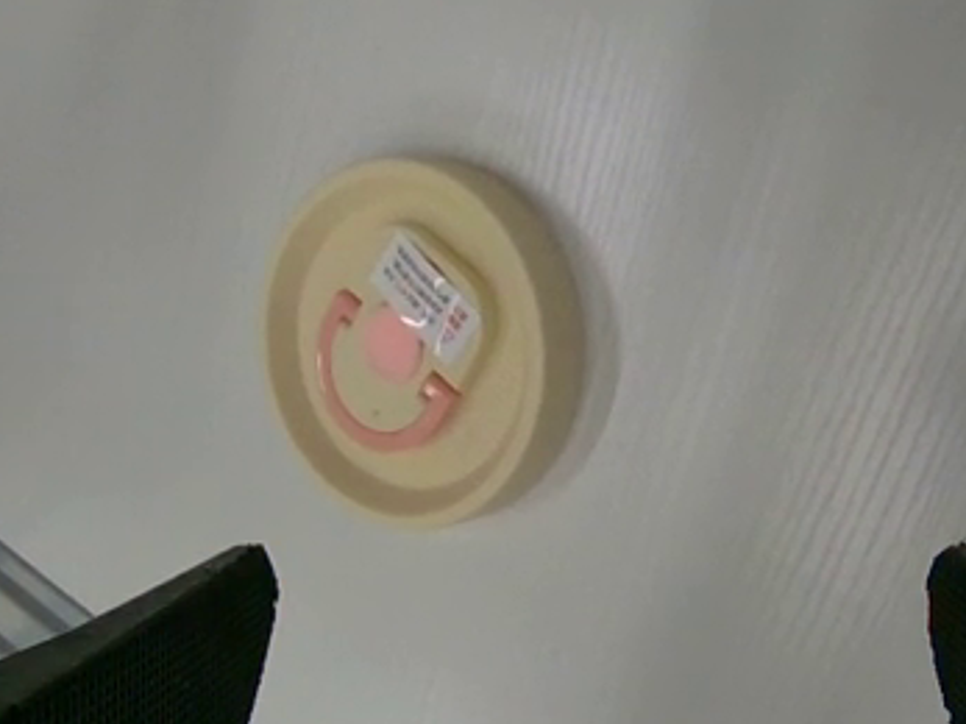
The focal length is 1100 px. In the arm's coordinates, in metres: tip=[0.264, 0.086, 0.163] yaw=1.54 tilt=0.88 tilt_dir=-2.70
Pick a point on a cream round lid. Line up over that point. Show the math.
Cream round lid: pixel (427, 324)
Where the gripper would land: (880, 437)
Gap right in the picture ≈ -0.133 m
Gap up in the picture ≈ 0.026 m
Picture right, in the arm's axes = (cos(yaw), sin(yaw)) = (cos(1.54), sin(1.54)) = (0.031, 1.000)
Picture up, in the arm's axes = (-sin(yaw), cos(yaw)) = (-1.000, 0.031)
Move = gap right × picture right + gap up × picture up = -0.133 × (0.031, 1.000) + 0.026 × (-1.000, 0.031) = (-0.030, -0.132) m
New position = tip + move = (0.264, 0.086) + (-0.030, -0.132) = (0.234, -0.046) m
Distance to move = √((-0.030)² + (-0.132)²) = 0.135 m
Lined up already (within 0.02 m)? 0.135 ≥ 0.02, so no
